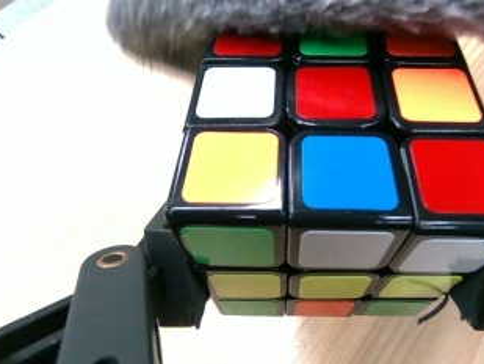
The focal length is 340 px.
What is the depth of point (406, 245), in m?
0.066
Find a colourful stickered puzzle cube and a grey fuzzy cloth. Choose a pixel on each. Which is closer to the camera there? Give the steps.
Colourful stickered puzzle cube: at (346, 204), depth: about 6.3 cm
Grey fuzzy cloth: at (152, 22), depth: about 10.4 cm
Compare the depths: 6.3 < 10.4
Answer: colourful stickered puzzle cube
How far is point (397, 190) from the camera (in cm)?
6.4
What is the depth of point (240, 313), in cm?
10.9
